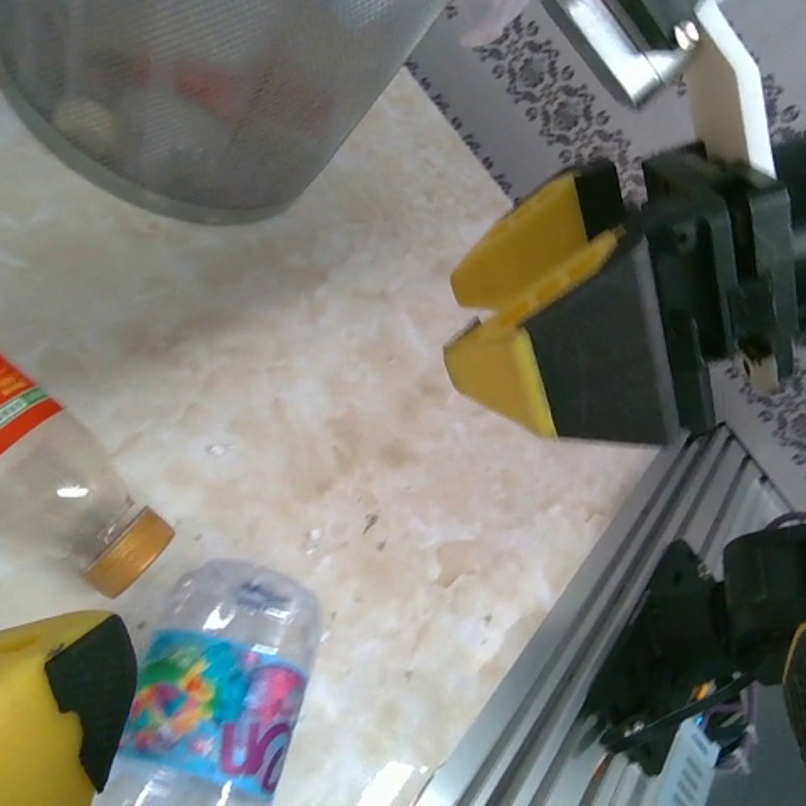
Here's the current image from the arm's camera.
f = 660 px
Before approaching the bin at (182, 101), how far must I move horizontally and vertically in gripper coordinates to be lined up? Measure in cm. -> Left: 15.0 cm, then up: 6.6 cm
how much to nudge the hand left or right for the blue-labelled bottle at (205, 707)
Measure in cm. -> Left: 9.4 cm
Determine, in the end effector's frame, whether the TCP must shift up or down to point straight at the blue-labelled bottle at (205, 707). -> Down
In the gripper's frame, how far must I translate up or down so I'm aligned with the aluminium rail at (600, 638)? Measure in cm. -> Down: 28.6 cm
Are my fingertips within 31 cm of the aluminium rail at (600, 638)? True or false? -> False
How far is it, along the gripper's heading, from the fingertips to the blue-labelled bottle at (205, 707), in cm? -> 10.0 cm
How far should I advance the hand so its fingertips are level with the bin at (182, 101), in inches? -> 12.6 in
